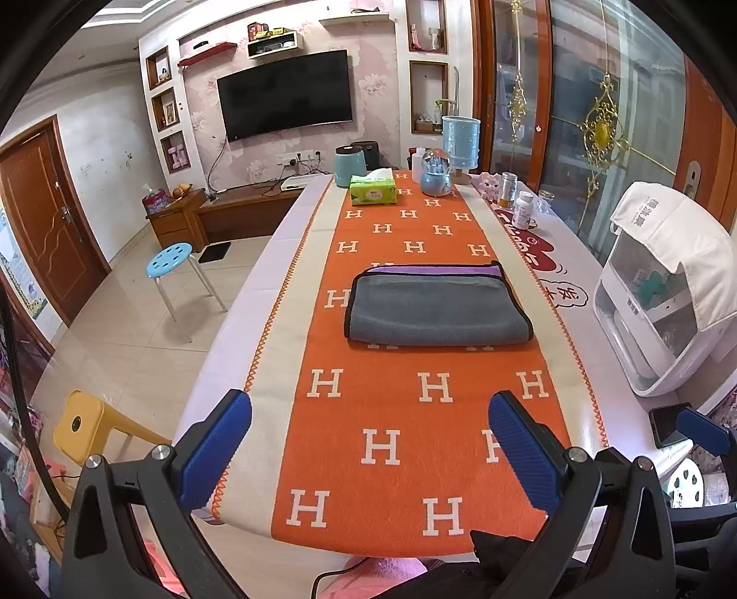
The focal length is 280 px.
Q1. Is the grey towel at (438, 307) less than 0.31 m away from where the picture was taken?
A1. no

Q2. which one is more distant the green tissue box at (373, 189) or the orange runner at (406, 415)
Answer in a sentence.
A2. My answer is the green tissue box.

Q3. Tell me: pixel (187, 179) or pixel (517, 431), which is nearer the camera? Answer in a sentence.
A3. It looks like pixel (517, 431) is nearer.

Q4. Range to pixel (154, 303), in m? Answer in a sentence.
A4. It's about 1.778 m away.

